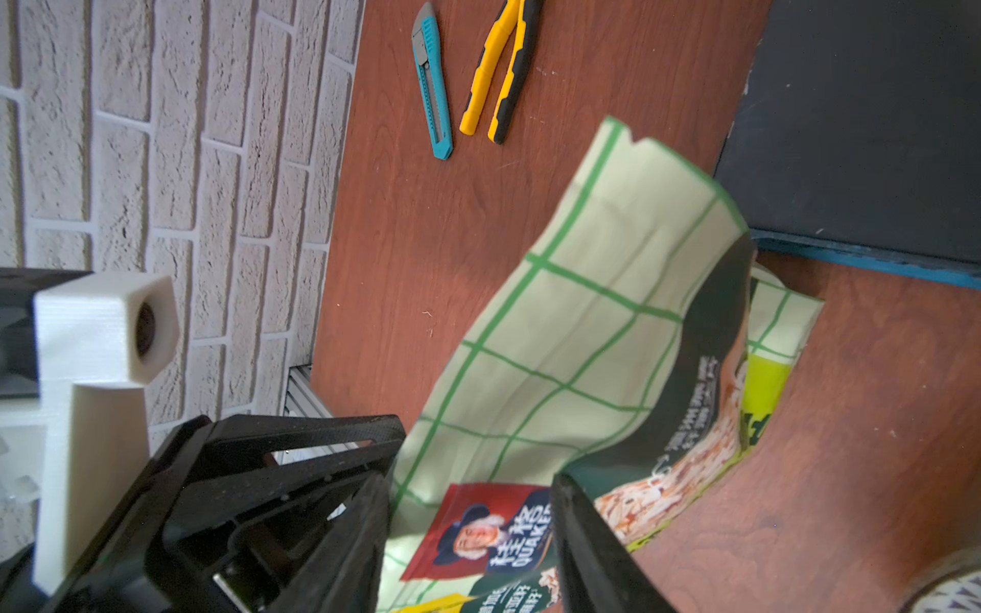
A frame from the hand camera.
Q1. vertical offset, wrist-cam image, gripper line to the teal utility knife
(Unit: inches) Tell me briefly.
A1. That's 6.6 inches up, gripper frame.

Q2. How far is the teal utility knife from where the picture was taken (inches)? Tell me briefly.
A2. Roughly 14.7 inches from the viewpoint.

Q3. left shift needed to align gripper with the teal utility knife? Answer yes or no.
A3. yes

